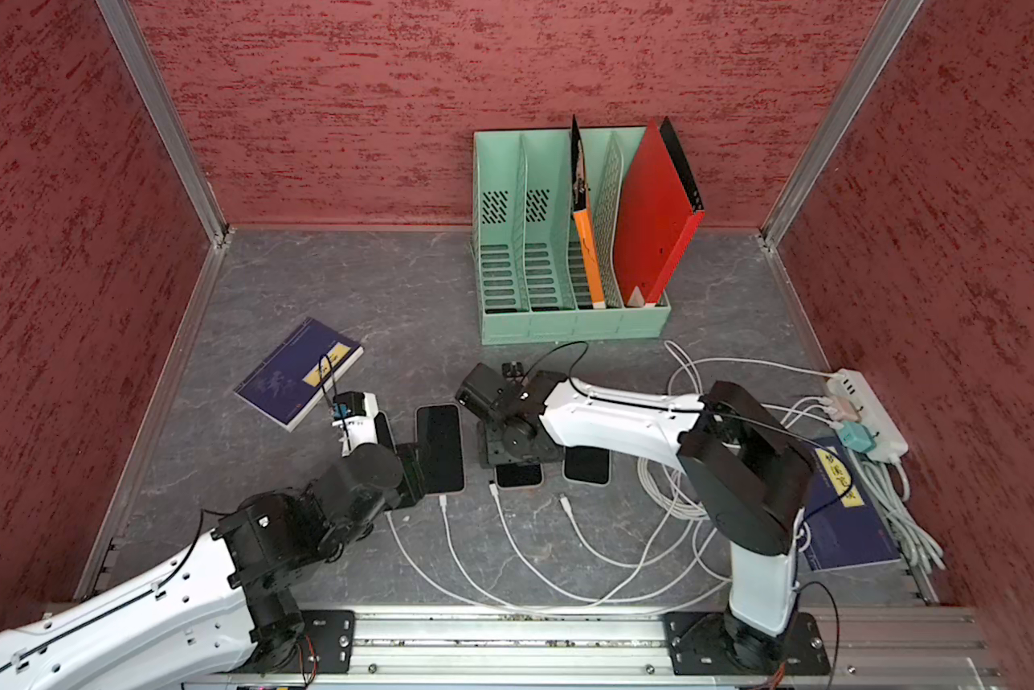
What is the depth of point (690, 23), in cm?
92.2
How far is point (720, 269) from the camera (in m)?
1.18
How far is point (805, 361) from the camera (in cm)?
104.7
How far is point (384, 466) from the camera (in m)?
0.58
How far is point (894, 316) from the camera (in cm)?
93.1
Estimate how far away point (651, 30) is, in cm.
93.3
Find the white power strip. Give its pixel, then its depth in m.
(889, 445), 0.900 m
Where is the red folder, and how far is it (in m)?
(651, 212), 0.999 m
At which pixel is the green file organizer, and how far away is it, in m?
(532, 277), 1.154 m
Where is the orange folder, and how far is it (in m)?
(578, 172), 0.899 m
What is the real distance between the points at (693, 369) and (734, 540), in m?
0.53
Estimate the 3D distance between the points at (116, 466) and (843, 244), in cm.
130.8
